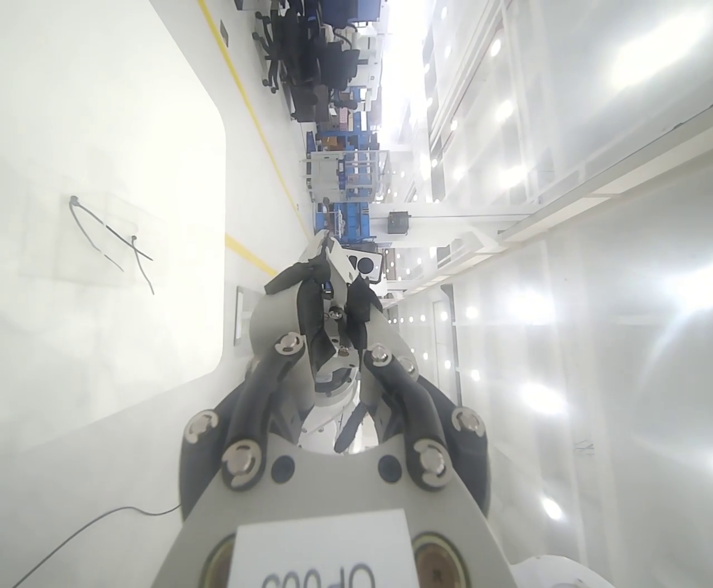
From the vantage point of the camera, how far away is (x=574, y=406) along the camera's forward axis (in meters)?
4.016

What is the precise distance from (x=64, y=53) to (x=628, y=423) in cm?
573.6

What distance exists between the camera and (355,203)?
6.087 m

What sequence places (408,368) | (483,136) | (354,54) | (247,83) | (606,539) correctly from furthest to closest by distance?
1. (483,136)
2. (606,539)
3. (354,54)
4. (247,83)
5. (408,368)

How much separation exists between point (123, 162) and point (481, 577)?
476 mm

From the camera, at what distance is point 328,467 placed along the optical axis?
61mm

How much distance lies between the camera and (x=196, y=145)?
1.583ft

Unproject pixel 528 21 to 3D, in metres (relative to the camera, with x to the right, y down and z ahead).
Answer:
(3.621, -5.288, 4.844)

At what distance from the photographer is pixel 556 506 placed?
401.2 cm

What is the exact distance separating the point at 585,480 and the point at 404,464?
19.431 ft

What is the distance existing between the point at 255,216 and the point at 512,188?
5.551m

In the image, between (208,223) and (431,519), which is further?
(208,223)

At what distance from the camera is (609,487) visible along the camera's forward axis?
3.525 metres

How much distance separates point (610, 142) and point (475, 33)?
12.625ft

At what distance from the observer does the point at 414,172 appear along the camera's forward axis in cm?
693.3

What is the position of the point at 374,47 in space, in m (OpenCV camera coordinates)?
(0.441, -3.472, 3.517)

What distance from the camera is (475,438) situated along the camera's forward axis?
0.227 feet

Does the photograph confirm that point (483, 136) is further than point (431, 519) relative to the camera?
Yes

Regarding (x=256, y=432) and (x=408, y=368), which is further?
(x=408, y=368)

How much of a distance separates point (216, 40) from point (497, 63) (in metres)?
6.603

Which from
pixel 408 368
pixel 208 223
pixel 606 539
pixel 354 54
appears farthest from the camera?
pixel 606 539

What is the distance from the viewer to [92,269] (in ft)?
0.928

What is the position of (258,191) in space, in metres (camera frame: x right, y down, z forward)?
(-0.897, -1.075, 2.642)
